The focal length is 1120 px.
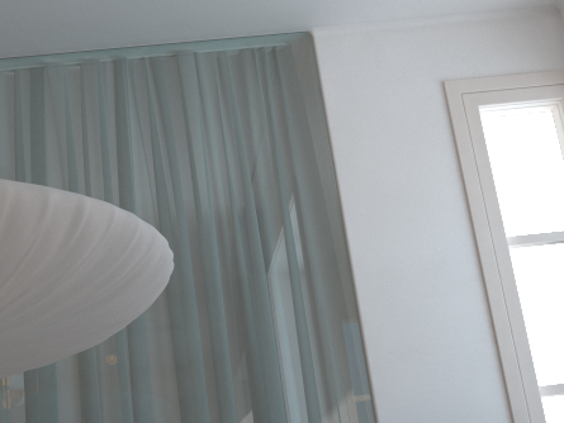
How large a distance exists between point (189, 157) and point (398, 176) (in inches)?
29.6

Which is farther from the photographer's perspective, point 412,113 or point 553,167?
point 553,167

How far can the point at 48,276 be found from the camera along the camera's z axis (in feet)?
7.32

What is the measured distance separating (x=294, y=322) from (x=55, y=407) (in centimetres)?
85

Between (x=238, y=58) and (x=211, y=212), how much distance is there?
0.61 m

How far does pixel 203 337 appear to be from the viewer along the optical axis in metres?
3.78

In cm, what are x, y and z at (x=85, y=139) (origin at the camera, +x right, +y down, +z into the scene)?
(-70, -26, 397)

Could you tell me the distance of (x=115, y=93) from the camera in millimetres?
4038

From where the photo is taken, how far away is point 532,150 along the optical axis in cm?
3184

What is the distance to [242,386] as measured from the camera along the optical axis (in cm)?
374

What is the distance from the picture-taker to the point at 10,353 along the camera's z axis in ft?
8.46

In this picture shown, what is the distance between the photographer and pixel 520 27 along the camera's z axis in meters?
4.28

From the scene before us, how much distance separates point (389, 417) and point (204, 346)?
0.66 meters

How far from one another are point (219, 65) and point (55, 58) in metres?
0.60

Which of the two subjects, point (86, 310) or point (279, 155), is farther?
point (279, 155)

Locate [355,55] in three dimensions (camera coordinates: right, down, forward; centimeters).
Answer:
(27, -58, 418)

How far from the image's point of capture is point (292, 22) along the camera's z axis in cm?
411

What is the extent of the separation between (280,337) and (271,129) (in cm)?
76

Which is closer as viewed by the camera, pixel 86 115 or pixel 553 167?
pixel 86 115

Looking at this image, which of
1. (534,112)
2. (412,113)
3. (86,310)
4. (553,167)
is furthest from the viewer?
(534,112)

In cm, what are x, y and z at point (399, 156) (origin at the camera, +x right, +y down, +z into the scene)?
(42, -20, 406)

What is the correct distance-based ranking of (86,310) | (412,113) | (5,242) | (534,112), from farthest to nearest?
(534,112)
(412,113)
(86,310)
(5,242)

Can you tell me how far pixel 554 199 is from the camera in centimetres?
3170
